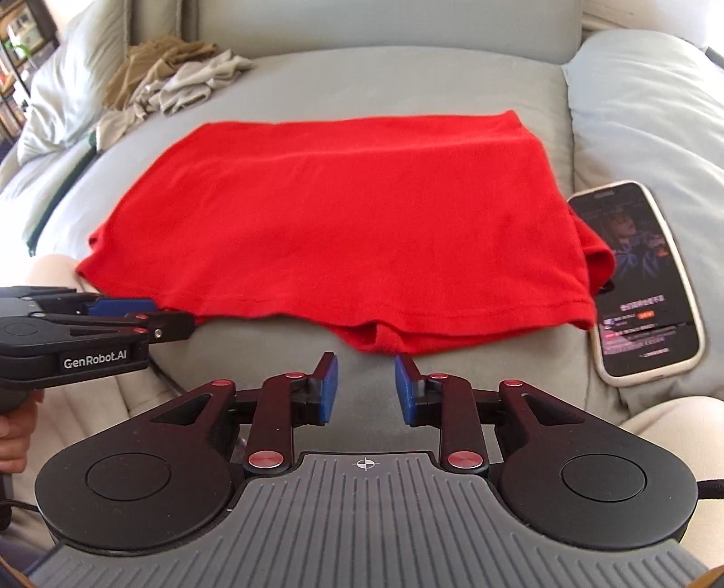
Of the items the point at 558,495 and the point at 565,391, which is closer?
the point at 558,495

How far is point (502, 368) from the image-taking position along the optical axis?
0.572ft

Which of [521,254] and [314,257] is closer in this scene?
[521,254]

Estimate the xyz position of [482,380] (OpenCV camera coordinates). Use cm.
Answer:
(6.1, 5.0, 17.2)

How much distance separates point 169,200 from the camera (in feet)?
0.887

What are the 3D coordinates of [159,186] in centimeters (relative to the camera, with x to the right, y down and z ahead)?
(-21.1, -10.2, 27.9)

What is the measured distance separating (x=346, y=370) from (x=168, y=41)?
91.1cm

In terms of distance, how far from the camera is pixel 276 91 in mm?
438

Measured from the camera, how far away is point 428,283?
7.70 inches

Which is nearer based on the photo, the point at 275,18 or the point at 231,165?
the point at 231,165

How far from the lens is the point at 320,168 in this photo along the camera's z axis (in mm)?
269

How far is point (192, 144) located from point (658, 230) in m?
0.463

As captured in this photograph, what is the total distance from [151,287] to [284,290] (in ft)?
0.397

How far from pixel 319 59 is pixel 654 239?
568 millimetres

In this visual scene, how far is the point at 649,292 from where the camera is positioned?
17.0 centimetres

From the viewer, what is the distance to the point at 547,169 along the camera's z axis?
0.216m

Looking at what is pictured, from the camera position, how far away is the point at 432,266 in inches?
7.90

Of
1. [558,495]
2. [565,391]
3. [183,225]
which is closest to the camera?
[558,495]

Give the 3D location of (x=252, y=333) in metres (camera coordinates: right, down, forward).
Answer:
(-0.075, 0.029, 0.205)

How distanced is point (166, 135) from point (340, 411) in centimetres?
51.0

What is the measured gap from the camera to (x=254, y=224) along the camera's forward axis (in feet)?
0.802

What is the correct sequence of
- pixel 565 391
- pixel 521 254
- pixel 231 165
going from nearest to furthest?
pixel 565 391 < pixel 521 254 < pixel 231 165

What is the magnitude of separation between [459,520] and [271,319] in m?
0.182
